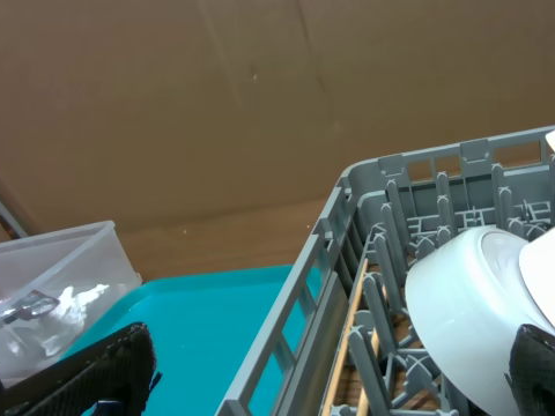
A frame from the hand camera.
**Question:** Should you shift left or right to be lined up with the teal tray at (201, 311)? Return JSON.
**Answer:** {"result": "left"}

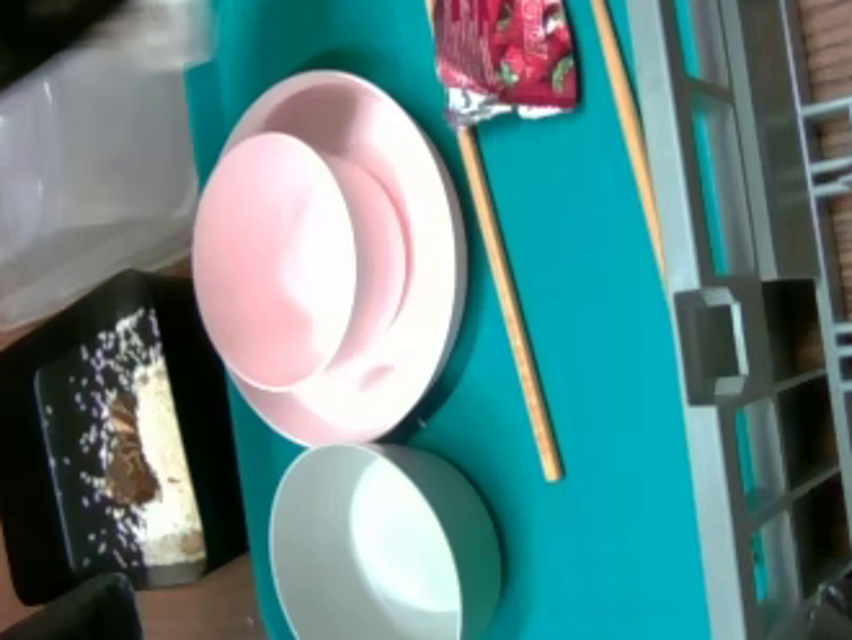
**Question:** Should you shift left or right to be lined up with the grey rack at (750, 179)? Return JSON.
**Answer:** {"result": "right"}

